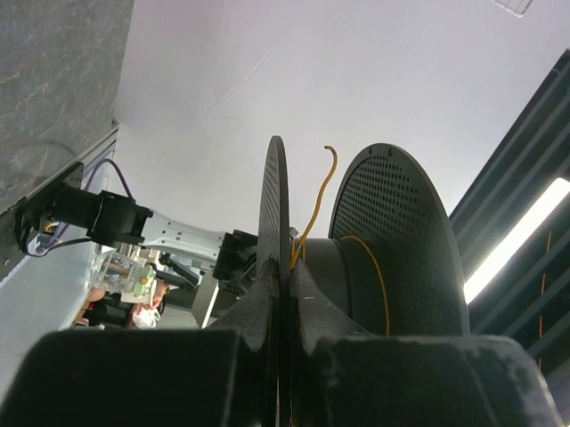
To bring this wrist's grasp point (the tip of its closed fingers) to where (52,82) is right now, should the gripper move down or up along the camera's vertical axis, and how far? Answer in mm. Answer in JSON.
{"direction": "up", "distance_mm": 197}

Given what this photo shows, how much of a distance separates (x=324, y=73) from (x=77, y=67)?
19.84 inches

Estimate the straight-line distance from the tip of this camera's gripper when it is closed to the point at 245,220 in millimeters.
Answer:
858

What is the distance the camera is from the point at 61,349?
32 millimetres

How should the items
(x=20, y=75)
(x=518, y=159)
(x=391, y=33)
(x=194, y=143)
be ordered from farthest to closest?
(x=518, y=159) > (x=194, y=143) > (x=391, y=33) > (x=20, y=75)

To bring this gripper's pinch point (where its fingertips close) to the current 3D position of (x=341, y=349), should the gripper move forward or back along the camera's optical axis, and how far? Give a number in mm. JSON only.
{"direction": "back", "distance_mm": 116}

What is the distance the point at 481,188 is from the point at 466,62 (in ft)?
6.164

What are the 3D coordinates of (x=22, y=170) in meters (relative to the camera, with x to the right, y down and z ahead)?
(-0.359, -0.059, 0.462)

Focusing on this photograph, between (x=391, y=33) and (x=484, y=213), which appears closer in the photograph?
(x=391, y=33)

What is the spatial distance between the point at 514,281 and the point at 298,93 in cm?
207.1

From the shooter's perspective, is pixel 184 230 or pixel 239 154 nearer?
pixel 184 230

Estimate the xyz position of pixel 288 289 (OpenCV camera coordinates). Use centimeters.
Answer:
(-0.1, 2.2, 10.3)

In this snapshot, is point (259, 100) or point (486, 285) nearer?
point (259, 100)

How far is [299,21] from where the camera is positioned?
2.457 ft

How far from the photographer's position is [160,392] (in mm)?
30

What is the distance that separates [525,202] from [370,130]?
67.65 inches

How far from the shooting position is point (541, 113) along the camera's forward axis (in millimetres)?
2102

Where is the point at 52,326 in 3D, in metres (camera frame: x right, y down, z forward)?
(-0.564, 0.265, 0.817)

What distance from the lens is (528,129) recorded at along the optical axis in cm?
216.2

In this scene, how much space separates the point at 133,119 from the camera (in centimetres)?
82.0

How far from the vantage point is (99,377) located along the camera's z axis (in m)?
0.031

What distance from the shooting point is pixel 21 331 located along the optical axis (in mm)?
639

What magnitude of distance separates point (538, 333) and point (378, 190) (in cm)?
231.0

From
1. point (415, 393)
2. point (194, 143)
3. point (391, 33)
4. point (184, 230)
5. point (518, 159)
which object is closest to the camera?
point (415, 393)

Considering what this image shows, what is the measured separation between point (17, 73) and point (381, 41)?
688 millimetres

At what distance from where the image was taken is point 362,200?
0.747 ft

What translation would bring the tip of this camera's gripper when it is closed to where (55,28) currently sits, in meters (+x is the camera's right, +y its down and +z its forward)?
(-0.290, -0.251, 0.281)
